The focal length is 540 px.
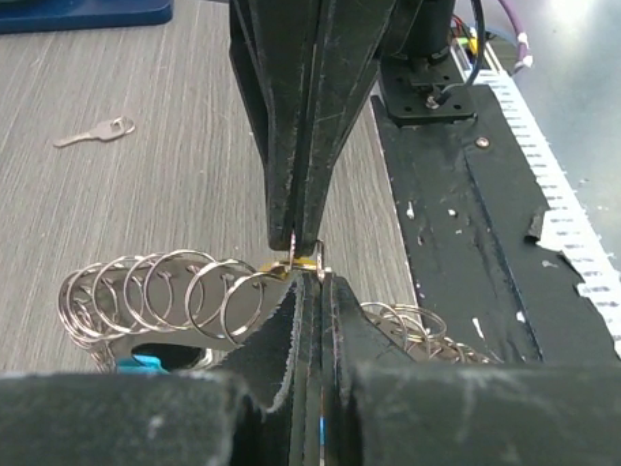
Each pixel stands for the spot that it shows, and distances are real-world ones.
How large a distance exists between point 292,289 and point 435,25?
368 mm

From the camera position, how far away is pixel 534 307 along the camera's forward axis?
0.309 meters

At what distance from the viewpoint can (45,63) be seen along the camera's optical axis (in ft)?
1.564

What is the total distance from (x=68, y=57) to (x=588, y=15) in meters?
0.508

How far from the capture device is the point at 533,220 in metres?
0.349

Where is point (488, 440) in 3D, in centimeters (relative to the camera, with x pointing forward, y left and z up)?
(3.1, -1.1, -1.2)

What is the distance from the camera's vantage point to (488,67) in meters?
0.467

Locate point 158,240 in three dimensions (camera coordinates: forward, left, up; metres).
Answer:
(0.347, 0.097, -0.005)

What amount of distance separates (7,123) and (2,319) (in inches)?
7.33

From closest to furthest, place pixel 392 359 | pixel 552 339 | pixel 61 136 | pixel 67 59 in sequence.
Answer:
1. pixel 392 359
2. pixel 552 339
3. pixel 61 136
4. pixel 67 59

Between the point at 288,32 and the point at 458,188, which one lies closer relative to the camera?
the point at 288,32

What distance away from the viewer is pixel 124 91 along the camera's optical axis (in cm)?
45.0

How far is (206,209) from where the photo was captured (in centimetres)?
36.4

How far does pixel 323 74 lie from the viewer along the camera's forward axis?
0.433 feet

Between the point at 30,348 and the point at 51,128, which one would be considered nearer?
the point at 30,348

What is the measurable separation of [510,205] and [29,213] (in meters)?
0.325

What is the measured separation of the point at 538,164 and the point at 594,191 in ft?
0.142

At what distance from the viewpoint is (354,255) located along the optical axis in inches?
13.31

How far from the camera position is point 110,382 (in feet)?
0.114

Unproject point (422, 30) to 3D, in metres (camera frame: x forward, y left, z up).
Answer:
(0.430, -0.092, 0.166)

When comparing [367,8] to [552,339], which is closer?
[367,8]

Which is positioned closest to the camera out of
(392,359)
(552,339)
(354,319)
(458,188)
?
(392,359)
